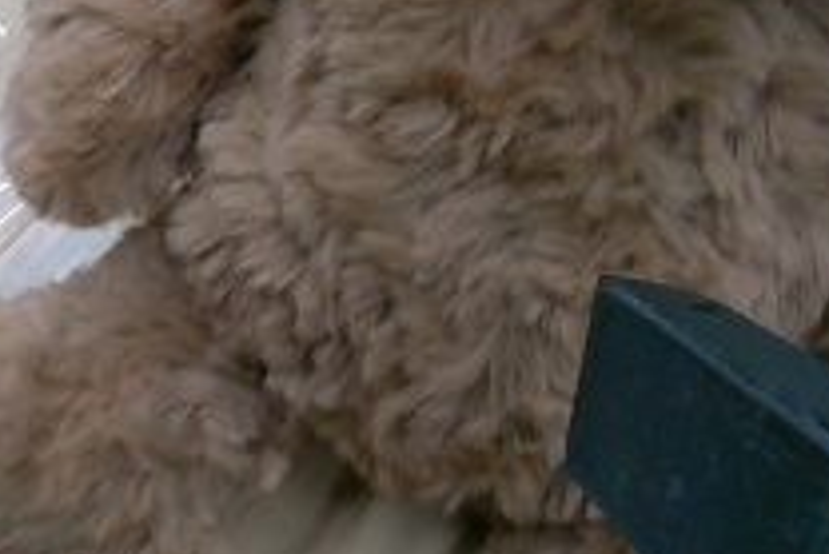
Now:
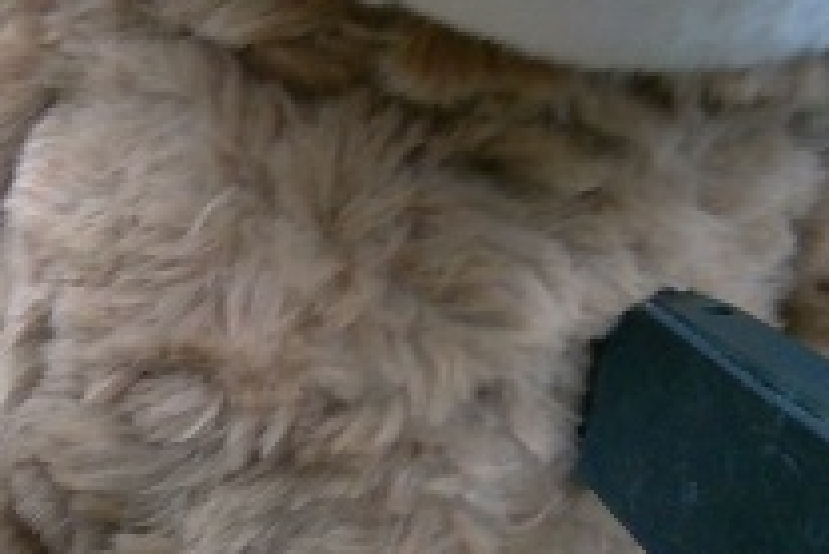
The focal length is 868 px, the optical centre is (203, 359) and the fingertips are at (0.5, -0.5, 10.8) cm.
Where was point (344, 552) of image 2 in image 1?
[547, 252]
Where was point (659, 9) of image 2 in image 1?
out of view
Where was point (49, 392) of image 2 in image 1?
[316, 123]
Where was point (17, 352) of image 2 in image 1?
[293, 92]
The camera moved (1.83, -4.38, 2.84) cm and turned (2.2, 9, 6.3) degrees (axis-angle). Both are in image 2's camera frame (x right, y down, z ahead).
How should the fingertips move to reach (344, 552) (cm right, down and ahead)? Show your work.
Match in image 1: (547, 252)
Lens distortion: small
Without the rotation = (547, 252) rotated by (-2.2, -9, -6.3) degrees = (385, 262)
Shift in y = 262 - 552 = -290 px
Pixels from centre = 262 - 359 = -97 px
Depth = (focal length * move down - pixels from centre * move ahead) / shift = (868 * (-4.38) - (-97) * 2.84) / (-290) = (-3801.84 - (-275.48)) / (-290) = -3526.36 / (-290) = 12.2 cm
Right of the camera = (x - centre x) * depth / focal length = (344 - 203) * 12.2 / 868 = 2.0 cm
Down from the camera = (y - centre y) * depth / focal length = (552 - 359) * 12.2 / 868 = 2.7 cm
Offset = (right, down, depth) - fingertips = (2.0, 2.7, 12.2) - (0.5, -0.5, 10.8) = (1.5, 3.2, 1.4) cm
Between the fingers? no
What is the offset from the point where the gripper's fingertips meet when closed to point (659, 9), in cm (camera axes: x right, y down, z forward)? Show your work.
Match in image 1: out of view, so can't triangulate
Estimated depth ~ 9.6 cm
Right of the camera = (x - centre x) * depth / focal length = (659 - 203) * 9.6 / 868 = 5.0 cm
Down from the camera = (y - centre y) * depth / focal length = (9 - 359) * 9.6 / 868 = -3.9 cm
Offset = (right, down, depth) - fingertips = (5.0, -3.9, 9.6) - (0.5, -0.5, 10.8) = (4.5, -3.4, -1.2) cm
Between the fingers? no
